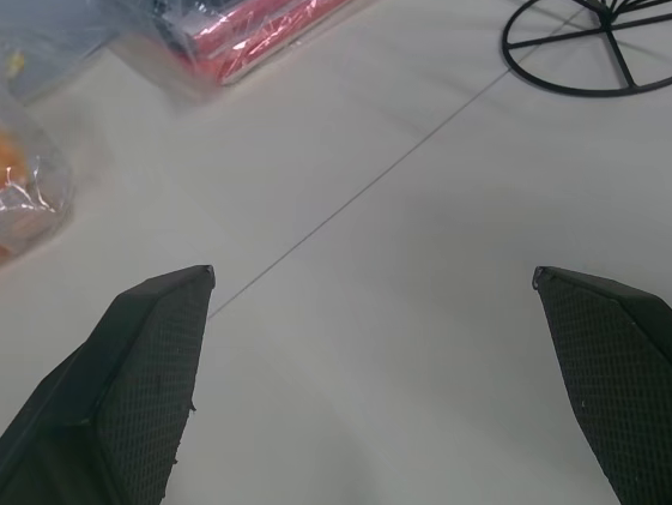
- the spot at pixel [267, 164] further from lens than the spot at pixel [120, 52]
Answer yes or no.
- no
- farther from camera: the spot at pixel [215, 152] or the spot at pixel [471, 113]?
- the spot at pixel [215, 152]
- i need the depth for the spot at pixel [216, 181]
- 34.8 centimeters
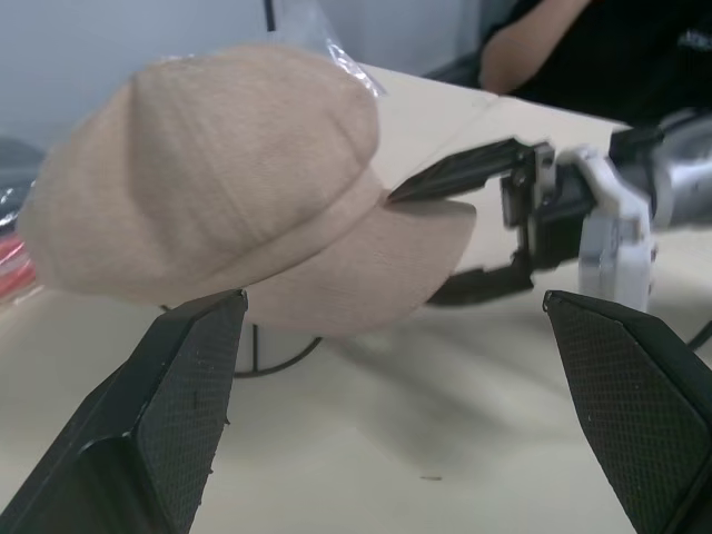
- the spot at pixel [228, 293] further from lens than the spot at pixel [467, 422]
Answer yes or no.
- no
- farther from camera: the spot at pixel [612, 434] or the spot at pixel [72, 191]?
- the spot at pixel [72, 191]
- i need the depth for the spot at pixel [174, 117]
- 17.0 centimeters
